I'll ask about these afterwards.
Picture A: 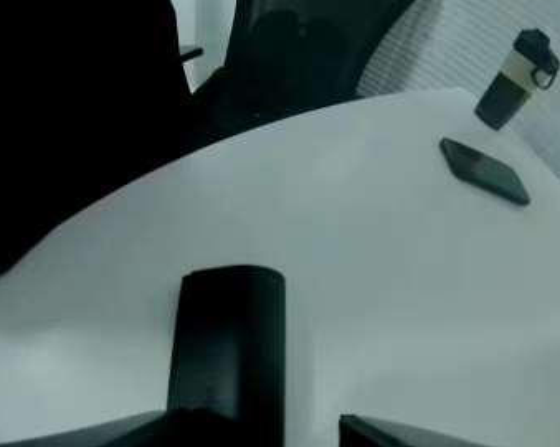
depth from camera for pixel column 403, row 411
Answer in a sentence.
The depth of pixel column 403, row 411 is 119 millimeters.
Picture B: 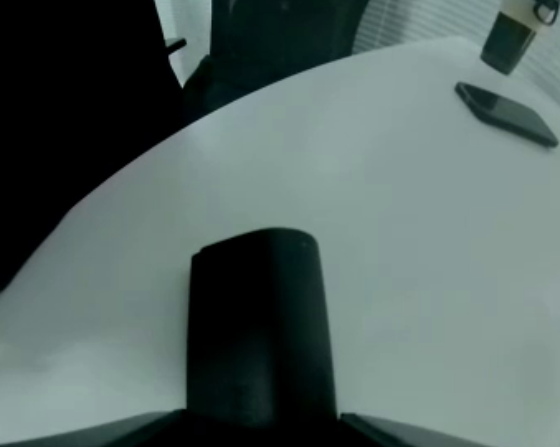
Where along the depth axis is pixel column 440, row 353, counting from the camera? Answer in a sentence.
The estimated depth of pixel column 440, row 353 from the camera is 105 millimeters.
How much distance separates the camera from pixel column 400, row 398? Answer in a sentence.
Relative to the camera, pixel column 400, row 398 sits at a depth of 93 millimeters.
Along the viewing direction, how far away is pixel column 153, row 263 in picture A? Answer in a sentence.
Relative to the camera, pixel column 153, row 263 in picture A sits at a depth of 152 millimeters.
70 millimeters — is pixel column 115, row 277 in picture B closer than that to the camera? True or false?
False
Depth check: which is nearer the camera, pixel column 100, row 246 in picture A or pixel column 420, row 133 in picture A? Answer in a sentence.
Between pixel column 100, row 246 in picture A and pixel column 420, row 133 in picture A, the one that comes first in depth is pixel column 100, row 246 in picture A.
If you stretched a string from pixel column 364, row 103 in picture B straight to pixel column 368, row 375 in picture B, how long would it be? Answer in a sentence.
The Euclidean distance from pixel column 364, row 103 in picture B to pixel column 368, row 375 in picture B measures 222 millimeters.
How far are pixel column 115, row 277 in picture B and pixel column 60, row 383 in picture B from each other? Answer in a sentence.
Taking depth into account, pixel column 115, row 277 in picture B and pixel column 60, row 383 in picture B are 67 millimeters apart.
